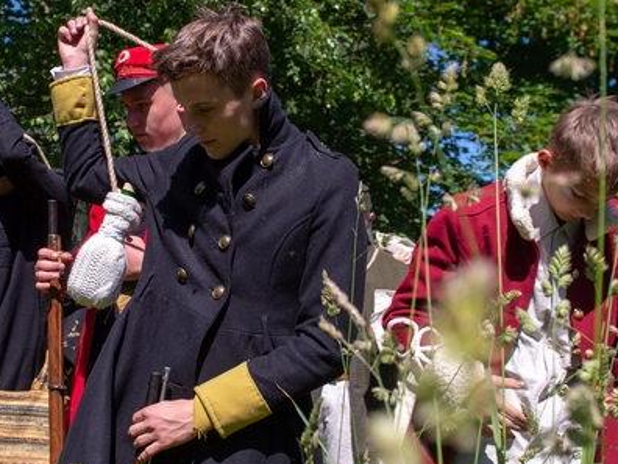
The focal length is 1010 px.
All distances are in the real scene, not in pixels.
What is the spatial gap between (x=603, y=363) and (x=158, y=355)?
1.21m

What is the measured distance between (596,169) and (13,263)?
1839mm

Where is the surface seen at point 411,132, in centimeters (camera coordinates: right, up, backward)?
(12, 12, -121)

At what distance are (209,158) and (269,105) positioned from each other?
180 millimetres

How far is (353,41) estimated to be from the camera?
14163mm

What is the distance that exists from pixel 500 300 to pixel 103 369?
1.12 meters

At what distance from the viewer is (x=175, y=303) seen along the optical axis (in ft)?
7.08

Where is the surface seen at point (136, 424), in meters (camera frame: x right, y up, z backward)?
(-0.35, -0.39, -2.01)

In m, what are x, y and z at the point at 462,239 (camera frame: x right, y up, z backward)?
(0.36, -0.02, -2.43)

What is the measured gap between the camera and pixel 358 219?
2173 millimetres

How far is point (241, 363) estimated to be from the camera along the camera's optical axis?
2089mm

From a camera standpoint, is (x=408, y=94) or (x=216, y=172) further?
(x=408, y=94)

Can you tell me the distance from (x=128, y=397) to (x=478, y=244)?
2.95 ft

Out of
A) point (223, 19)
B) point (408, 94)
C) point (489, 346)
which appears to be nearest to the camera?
point (489, 346)

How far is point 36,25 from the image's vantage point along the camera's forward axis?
12757 millimetres

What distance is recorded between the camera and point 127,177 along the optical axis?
2.45 metres

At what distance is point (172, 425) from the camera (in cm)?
199

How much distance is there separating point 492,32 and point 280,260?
16.1 meters

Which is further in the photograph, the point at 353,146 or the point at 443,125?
the point at 353,146

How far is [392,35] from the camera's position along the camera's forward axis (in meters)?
1.20

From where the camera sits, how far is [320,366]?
202cm

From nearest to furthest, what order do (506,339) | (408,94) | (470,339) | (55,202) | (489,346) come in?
(470,339) < (489,346) < (506,339) < (55,202) < (408,94)
